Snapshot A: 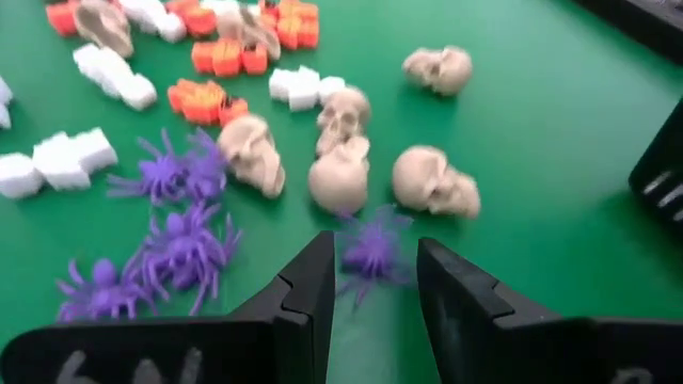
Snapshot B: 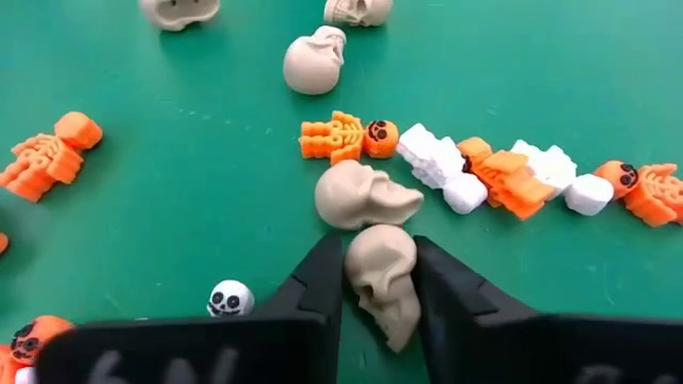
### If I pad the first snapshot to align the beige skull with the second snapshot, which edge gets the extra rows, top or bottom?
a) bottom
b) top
b)

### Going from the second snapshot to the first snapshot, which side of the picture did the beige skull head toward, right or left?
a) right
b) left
b)

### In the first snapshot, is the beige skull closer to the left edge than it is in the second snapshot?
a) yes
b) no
a)

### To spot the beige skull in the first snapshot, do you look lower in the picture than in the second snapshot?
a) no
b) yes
a)

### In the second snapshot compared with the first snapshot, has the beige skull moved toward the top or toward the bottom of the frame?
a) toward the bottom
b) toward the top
a)

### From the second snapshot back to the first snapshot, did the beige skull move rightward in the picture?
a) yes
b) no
b)

